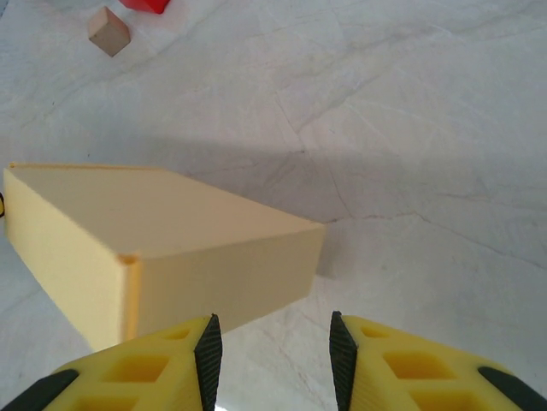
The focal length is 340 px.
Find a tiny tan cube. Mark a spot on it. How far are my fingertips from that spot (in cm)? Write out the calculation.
Where the fingertips would meet: at (274, 333), depth ~ 9.3 cm
Tiny tan cube: at (107, 30), depth ~ 34.9 cm
Ahead = object depth - fingertip depth = 34.9 - 9.3 = 25.6 cm
Right of the fingertips ~ -17.2 cm
Down from the fingertips ~ -22.0 cm
Distance = sqrt(ahead**2 + right**2 + down**2) = sqrt(25.6**2 + (-17.2)**2 + (-22.0)**2) = 37.9 cm
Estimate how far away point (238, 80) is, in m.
0.275
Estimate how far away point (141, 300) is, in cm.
10.4
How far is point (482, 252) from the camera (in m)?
0.166
